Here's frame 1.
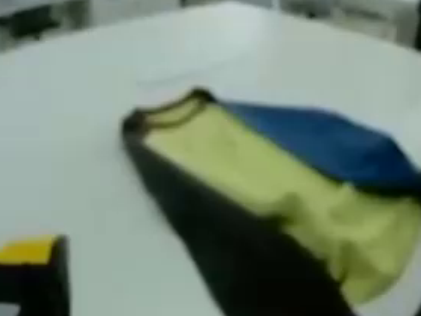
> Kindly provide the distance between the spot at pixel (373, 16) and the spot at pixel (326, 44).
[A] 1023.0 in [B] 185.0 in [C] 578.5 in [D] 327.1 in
[B]
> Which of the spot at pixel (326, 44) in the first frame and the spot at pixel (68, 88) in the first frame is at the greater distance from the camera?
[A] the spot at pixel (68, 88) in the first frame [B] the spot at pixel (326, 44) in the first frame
[B]
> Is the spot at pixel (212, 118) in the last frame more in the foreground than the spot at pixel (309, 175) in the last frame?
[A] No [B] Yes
[A]
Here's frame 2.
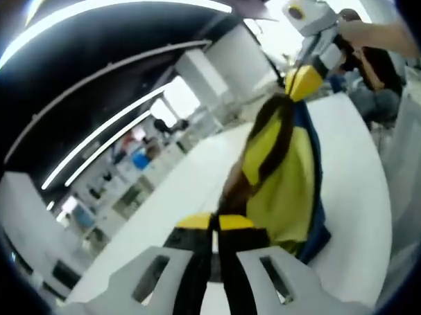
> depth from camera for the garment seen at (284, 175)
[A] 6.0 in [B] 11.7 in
[A]
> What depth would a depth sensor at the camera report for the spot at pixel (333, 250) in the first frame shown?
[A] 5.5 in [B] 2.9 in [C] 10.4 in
[C]
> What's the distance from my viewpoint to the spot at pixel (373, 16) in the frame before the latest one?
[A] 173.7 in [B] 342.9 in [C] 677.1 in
[A]
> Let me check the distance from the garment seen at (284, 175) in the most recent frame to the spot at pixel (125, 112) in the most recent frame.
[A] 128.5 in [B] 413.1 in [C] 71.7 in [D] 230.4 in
[D]
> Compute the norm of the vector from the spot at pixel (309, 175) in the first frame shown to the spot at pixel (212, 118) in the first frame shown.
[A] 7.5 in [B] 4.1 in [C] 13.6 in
[A]
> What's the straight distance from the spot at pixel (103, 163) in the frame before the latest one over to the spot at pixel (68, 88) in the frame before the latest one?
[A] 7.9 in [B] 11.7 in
[B]
